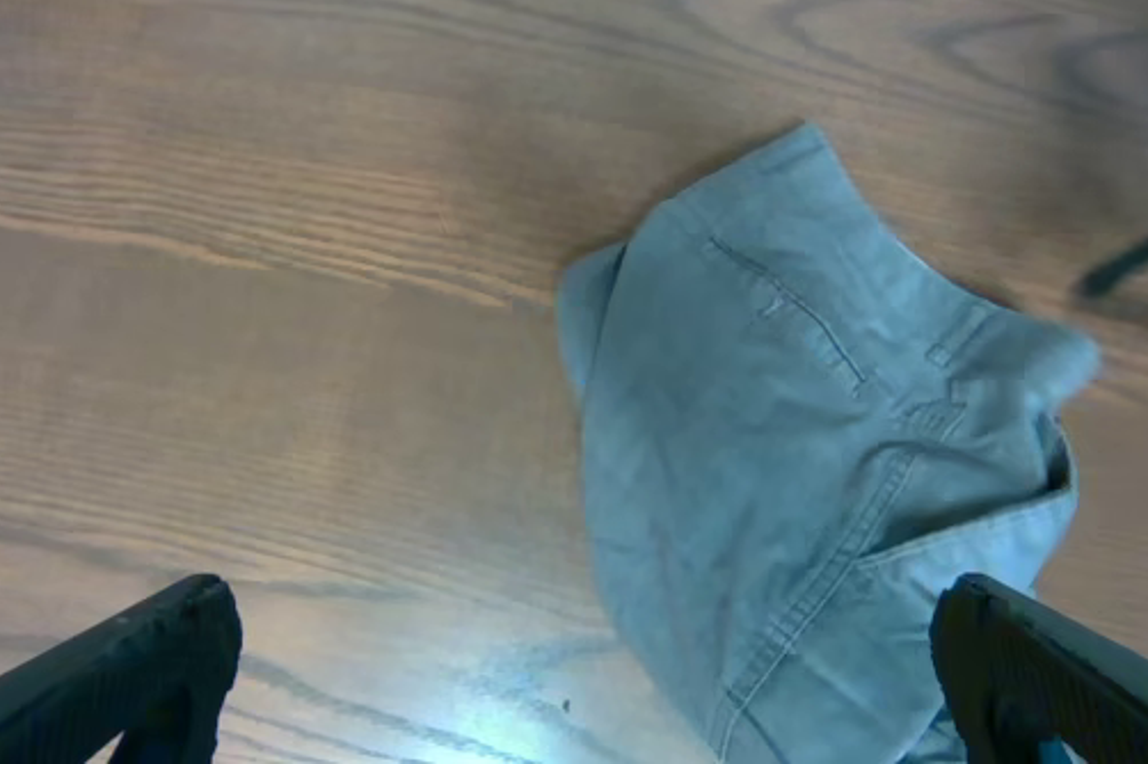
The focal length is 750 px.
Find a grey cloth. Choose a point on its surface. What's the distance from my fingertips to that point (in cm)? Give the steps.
Where the fingertips would meet: at (583, 615), depth ≈ 9.5 cm
Grey cloth: at (826, 465), depth ≈ 41.6 cm
Ahead = object depth - fingertip depth = 41.6 - 9.5 = 32.1 cm
Right of the fingertips ≈ 13.3 cm
Down from the fingertips ≈ 3.0 cm
Straight-line distance = sqrt(ahead^2 + right^2 + down^2) = sqrt(32.1^2 + 13.3^2 + 3.0^2) = 34.9 cm
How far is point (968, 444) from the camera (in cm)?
41.8
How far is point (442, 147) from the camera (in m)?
0.510
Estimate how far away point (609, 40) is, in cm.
53.3
